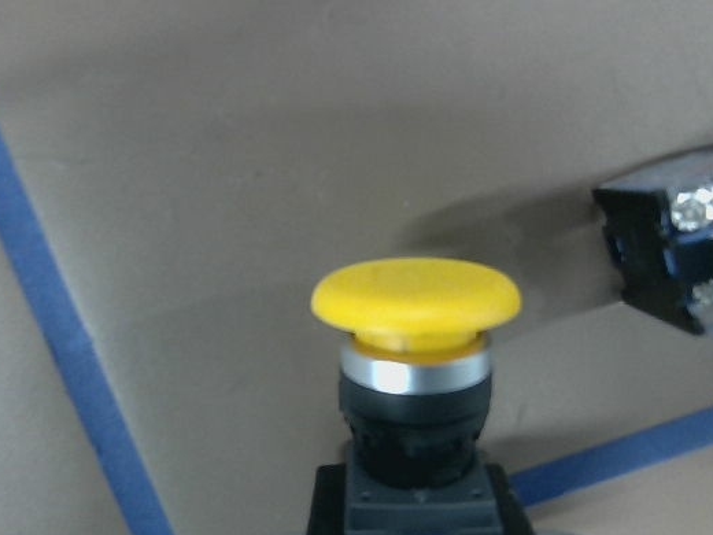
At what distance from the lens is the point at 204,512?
15.9cm

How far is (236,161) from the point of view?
0.147m

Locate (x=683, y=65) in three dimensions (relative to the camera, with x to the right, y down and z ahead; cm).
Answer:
(7.5, -4.6, 14.6)

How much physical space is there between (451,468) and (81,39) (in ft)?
0.402

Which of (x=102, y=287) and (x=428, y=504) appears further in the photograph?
(x=102, y=287)

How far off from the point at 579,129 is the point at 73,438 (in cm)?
14.2

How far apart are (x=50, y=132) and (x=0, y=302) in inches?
1.65

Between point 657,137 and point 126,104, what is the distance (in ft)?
0.402

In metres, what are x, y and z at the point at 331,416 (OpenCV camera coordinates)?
(-0.006, 0.037, 0.156)

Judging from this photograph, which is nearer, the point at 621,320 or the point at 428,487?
the point at 428,487

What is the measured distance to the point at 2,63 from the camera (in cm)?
14.3

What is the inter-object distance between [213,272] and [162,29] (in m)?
0.056

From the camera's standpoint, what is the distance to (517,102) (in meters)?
0.147

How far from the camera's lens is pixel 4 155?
5.74 inches

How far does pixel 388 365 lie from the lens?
0.122 m

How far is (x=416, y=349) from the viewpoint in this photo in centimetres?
12.3

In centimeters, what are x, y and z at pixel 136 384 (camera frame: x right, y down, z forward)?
(-5.3, 2.8, 15.4)

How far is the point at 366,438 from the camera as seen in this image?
0.420 feet

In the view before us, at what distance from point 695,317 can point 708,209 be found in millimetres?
21

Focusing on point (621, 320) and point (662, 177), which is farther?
point (621, 320)

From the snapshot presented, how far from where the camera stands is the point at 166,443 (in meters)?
0.156
